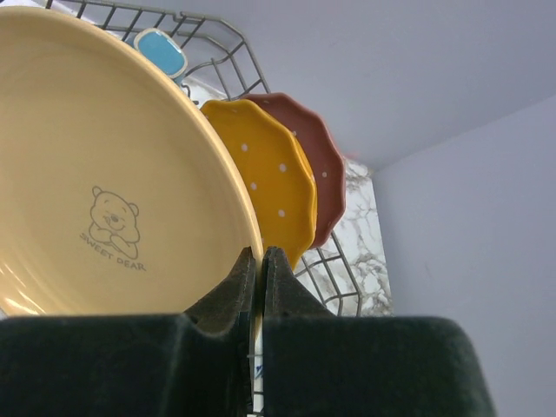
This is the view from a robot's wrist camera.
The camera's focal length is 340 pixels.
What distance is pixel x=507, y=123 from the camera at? 25.6 inches
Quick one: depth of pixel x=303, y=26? 17.7 inches
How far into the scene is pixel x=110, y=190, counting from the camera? 6.6 inches
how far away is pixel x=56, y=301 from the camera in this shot 7.8 inches
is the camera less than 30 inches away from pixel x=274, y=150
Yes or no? Yes
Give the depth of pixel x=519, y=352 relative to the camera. 22.2 inches
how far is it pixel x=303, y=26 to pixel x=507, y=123 18.2 inches
